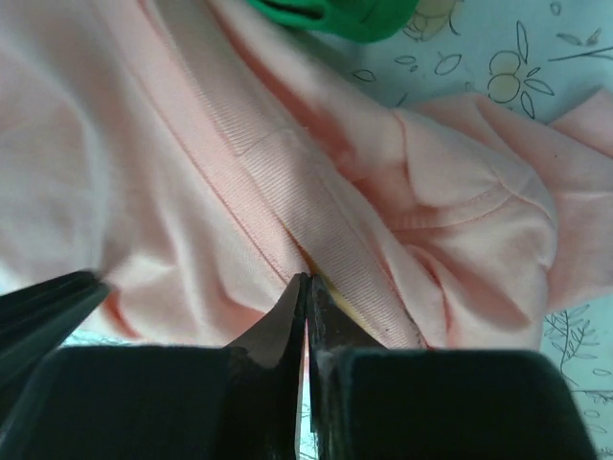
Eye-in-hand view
Which is nearest the camera out of the point at (522, 25) and the point at (275, 338)? Reply in plain English.
The point at (275, 338), it seems.
Please tell me the depth of the point at (279, 77) as seen from the camera. Reply in plain English.
The camera is 5.4 in from the point at (279, 77).
Tell me the distance from the viewpoint to the point at (516, 41). Reply in plain English.
Depth: 5.0 in.
In this picture, how far from the camera is the point at (223, 230)? Reply in plain English.
About 5.8 in.
How far from the camera would you say the point at (413, 23) is? Reply in plain English.
Close to 5.3 in.
Depth to the point at (424, 248), please. Reply in plain English.
I'd estimate 5.7 in.
